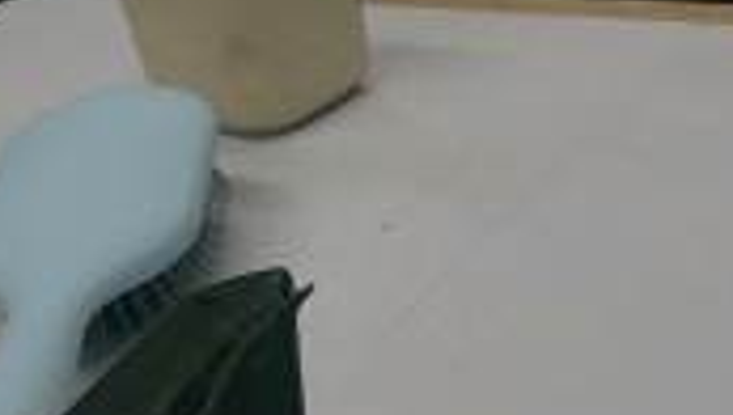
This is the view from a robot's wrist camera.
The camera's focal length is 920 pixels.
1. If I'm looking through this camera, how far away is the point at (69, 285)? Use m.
0.257 meters or so.
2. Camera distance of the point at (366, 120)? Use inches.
I'd say 16.1 inches.
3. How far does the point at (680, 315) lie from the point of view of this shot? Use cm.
Maybe 24.2 centimeters.
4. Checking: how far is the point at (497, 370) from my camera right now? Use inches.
The point at (497, 370) sits about 9.3 inches away.
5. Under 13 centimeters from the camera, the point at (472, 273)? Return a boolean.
False
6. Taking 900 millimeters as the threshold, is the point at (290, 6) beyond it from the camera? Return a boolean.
False
